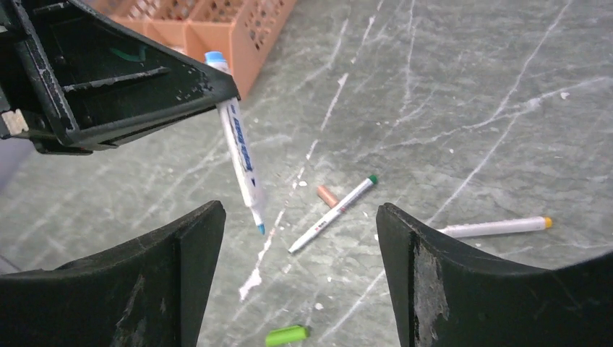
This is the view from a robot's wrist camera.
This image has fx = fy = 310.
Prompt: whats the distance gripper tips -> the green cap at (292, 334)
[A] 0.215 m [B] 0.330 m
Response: A

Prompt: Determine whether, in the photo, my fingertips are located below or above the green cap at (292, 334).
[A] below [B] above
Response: B

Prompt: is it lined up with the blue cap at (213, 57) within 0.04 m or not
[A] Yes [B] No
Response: B

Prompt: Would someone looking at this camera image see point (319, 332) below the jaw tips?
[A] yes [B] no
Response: A

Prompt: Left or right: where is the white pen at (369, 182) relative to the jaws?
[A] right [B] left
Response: A

